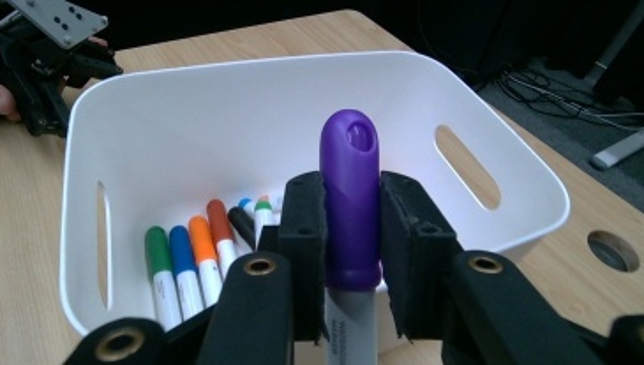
1. Estimate how far from the lens the spot at column 454, row 9 is. In centimeters, please. Number only.
151.9
2. Tell me the distance from the camera to the spot at column 64, row 219. In centimeters, please. Number only.
16.2
3. In this picture, how far from the camera is the spot at column 325, row 191? In centimeters, please. Number only.
10.5
4. I'm trying to figure out if the spot at column 57, row 143 or the spot at column 381, row 223 is closer to the camera. Which?
spot at column 381, row 223
